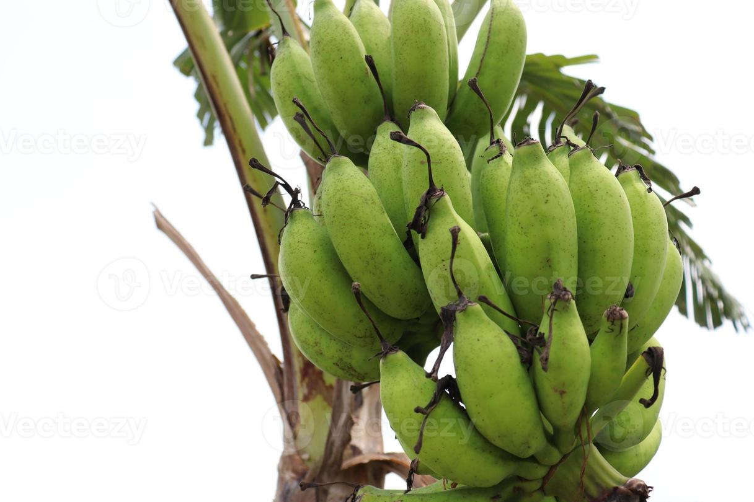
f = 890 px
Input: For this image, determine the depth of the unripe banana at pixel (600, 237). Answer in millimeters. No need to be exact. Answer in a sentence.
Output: The camera is 518 millimeters from the unripe banana at pixel (600, 237).
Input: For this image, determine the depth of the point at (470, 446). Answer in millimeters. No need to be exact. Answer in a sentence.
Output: The camera is 496 millimeters from the point at (470, 446).
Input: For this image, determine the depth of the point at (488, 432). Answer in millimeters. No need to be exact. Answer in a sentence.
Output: The camera is 486 millimeters from the point at (488, 432).
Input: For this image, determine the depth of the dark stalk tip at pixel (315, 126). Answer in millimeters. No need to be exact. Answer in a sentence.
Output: The camera is 582 millimeters from the dark stalk tip at pixel (315, 126).
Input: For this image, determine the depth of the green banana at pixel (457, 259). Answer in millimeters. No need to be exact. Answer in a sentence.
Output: The camera is 510 millimeters from the green banana at pixel (457, 259).
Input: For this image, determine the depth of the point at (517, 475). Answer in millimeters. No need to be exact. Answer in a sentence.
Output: The camera is 520 millimeters from the point at (517, 475).
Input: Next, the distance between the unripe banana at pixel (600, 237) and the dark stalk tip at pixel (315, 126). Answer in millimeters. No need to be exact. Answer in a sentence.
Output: It comes to 195 millimeters.
